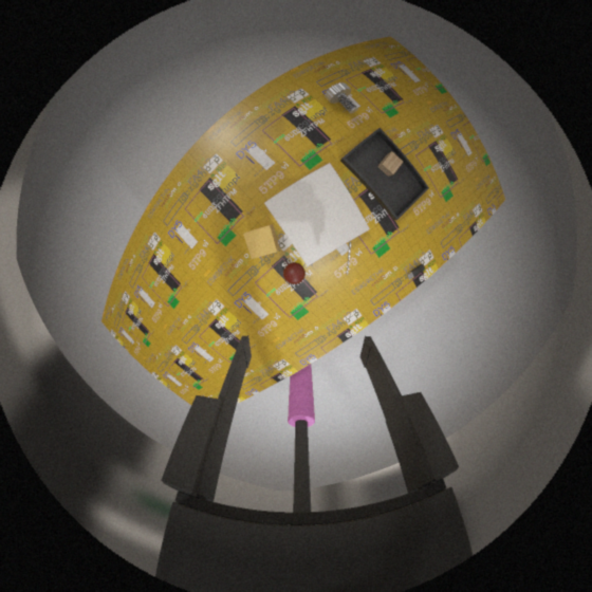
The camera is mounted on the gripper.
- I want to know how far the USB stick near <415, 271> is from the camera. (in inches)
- About 13.8 inches.
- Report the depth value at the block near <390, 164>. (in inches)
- About 10.1 inches.
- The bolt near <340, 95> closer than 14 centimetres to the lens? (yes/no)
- No.
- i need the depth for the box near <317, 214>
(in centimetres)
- About 29.6 centimetres.
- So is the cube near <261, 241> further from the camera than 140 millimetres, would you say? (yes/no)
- Yes.
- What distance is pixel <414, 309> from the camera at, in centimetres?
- About 112.8 centimetres.
